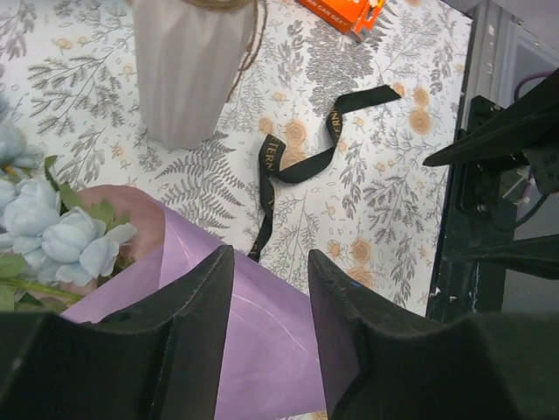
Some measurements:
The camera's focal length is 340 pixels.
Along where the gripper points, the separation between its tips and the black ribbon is 33.6 centimetres.
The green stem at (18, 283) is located 25.9 centimetres from the end effector's fingertips.
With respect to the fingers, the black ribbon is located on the right.
